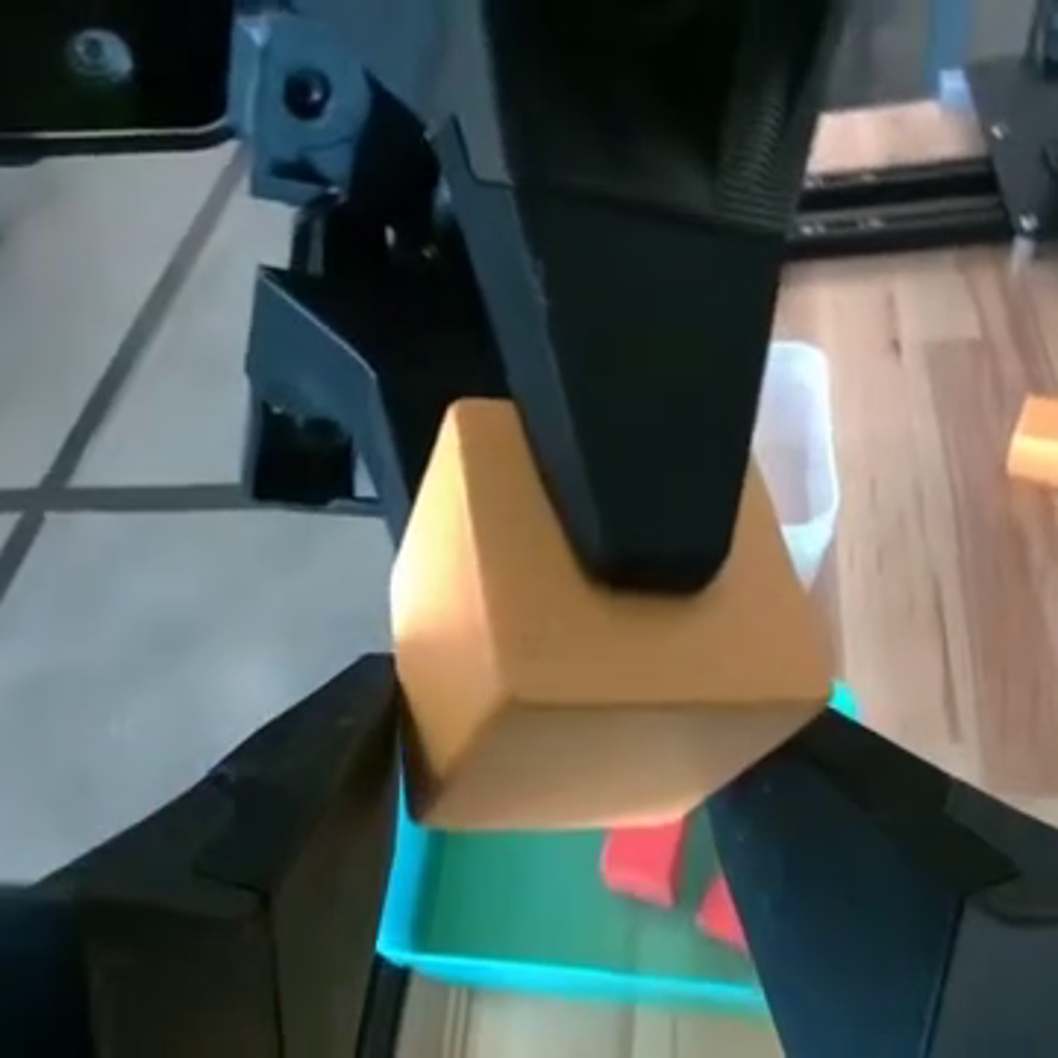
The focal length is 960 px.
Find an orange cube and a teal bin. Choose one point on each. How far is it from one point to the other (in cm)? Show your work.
Orange cube: pixel (1047, 436), depth ≈ 46.9 cm
Teal bin: pixel (506, 921), depth ≈ 41.1 cm
Gap in the image plane ≈ 34.6 cm
Depth gap = 46.9 - 41.1 = 5.8 cm
Straight-line distance = √(gap in the image plane² + depth gap²) = √(34.6² + 5.8²) = 35.1 cm
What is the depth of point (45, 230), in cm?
302.3
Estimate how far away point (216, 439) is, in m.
2.129
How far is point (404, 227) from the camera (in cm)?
15.1
